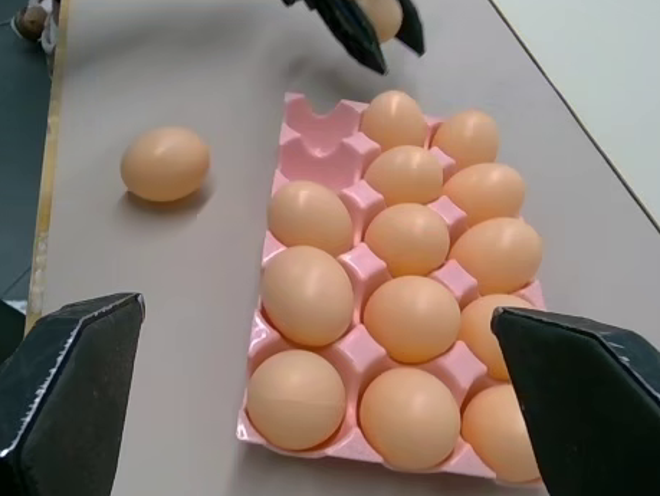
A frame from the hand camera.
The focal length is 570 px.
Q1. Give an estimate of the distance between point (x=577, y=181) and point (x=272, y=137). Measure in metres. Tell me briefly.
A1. The straight-line distance between point (x=577, y=181) and point (x=272, y=137) is 0.212m.

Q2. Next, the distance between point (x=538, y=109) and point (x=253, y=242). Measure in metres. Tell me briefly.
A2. The segment joining point (x=538, y=109) and point (x=253, y=242) has a length of 0.270m.

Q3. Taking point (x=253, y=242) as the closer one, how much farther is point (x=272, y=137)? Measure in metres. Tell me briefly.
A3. Along the optical axis, point (x=272, y=137) is offset behind point (x=253, y=242) by 0.061m.

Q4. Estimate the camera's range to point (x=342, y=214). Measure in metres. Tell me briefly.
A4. The estimated depth of point (x=342, y=214) from the camera is 0.276m.

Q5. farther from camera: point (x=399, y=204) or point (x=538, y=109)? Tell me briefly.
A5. Between point (x=399, y=204) and point (x=538, y=109), the more distant from the lens is point (x=538, y=109).

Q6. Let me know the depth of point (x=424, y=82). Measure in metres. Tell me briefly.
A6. Point (x=424, y=82) has a depth from the camera of 0.447m.

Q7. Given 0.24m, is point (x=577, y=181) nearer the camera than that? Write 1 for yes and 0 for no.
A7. 0

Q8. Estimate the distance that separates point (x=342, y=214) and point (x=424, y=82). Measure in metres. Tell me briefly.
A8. Straight-line distance, point (x=342, y=214) to point (x=424, y=82): 0.214m.

